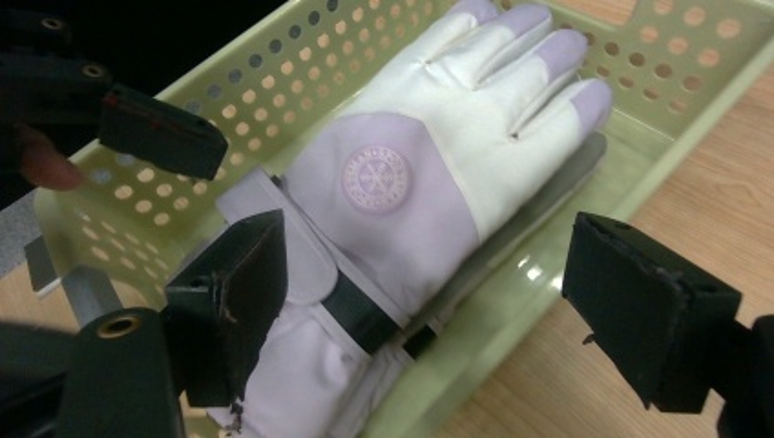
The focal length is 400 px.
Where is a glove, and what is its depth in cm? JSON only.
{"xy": [449, 141], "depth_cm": 17.3}
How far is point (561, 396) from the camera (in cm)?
18.2
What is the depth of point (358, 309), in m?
0.154
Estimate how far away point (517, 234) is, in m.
0.190
